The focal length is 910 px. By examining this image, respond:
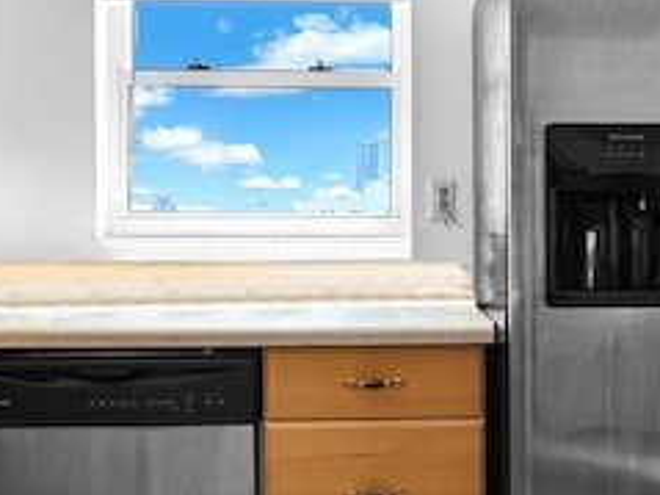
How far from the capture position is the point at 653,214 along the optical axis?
5.15 ft

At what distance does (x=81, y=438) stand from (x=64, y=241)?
2.97 ft

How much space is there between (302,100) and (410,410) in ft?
3.94

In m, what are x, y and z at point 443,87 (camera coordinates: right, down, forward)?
(0.34, -0.47, 2.65)

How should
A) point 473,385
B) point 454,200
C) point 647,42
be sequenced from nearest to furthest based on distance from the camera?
point 647,42 → point 473,385 → point 454,200

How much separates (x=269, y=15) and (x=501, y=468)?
1568 millimetres

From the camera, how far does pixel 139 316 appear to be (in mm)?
2223

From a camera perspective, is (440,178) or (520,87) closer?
(520,87)

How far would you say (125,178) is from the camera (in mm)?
2768

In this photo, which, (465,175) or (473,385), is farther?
(465,175)

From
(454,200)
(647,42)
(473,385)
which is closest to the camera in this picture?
(647,42)

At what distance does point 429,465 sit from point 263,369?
1.30ft

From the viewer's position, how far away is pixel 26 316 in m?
2.37

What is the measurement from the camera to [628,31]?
1.56 meters

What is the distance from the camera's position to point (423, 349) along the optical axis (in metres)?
1.86

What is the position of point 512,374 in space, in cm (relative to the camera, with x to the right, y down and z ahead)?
(33, 23, 162)

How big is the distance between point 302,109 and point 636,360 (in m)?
1.47

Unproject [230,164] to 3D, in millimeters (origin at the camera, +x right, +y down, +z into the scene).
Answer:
(-286, -244, 2759)

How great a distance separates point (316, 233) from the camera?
8.83ft

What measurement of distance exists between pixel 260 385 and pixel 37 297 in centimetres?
98

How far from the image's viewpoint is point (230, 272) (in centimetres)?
259

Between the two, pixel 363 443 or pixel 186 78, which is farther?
pixel 186 78

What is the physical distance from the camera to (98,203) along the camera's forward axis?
2682 mm
